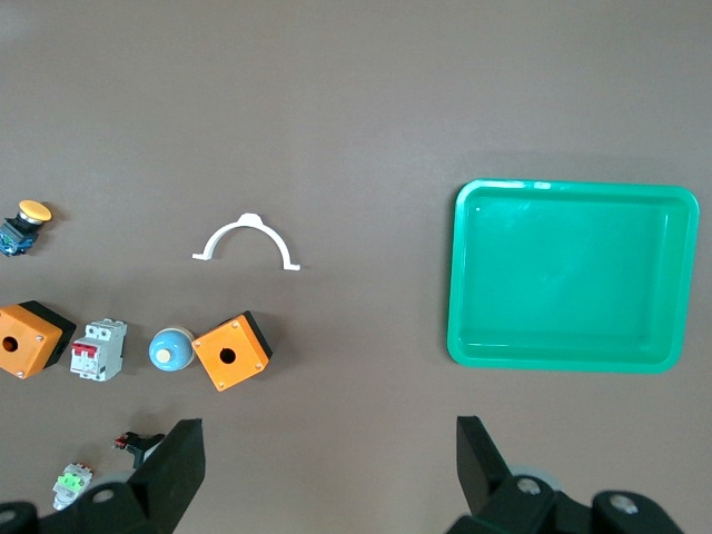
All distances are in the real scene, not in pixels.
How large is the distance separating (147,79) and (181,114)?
0.066m

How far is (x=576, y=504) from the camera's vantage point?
0.105 metres

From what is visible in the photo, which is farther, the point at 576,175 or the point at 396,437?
the point at 396,437

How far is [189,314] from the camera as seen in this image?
24.97 inches

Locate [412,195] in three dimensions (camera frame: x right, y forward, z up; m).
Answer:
(0.076, 0.611, 0.104)

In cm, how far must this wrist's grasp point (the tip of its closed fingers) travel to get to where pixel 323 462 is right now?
55.2

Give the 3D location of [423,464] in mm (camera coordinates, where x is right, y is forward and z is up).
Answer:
(99, 659, -301)

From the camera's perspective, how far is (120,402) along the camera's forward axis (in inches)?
25.67

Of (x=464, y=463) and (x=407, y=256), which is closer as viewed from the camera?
(x=464, y=463)

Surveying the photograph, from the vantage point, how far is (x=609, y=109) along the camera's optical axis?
593 mm

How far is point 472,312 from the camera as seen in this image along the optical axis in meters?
0.630

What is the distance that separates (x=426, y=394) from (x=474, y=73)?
1.521ft

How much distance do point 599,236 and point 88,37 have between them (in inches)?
30.26

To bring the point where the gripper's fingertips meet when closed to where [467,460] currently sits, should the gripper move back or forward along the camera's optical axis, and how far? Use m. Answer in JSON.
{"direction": "back", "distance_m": 0.031}

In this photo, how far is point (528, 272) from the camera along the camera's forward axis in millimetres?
622

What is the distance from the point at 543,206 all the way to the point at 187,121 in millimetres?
517

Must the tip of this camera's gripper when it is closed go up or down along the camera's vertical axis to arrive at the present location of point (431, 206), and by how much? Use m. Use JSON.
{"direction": "up", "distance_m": 0.148}

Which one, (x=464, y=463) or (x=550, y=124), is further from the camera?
(x=550, y=124)

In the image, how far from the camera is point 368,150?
0.603 m

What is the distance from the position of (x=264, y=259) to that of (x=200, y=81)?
0.860 feet

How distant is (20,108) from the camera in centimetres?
60.2

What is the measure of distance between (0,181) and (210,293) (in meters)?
0.340

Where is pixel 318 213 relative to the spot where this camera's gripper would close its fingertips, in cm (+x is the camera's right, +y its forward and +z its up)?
(-4.6, 45.1, 13.9)

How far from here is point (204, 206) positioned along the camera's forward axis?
615mm

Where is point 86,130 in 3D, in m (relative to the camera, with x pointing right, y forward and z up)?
(-0.386, 0.604, 0.196)
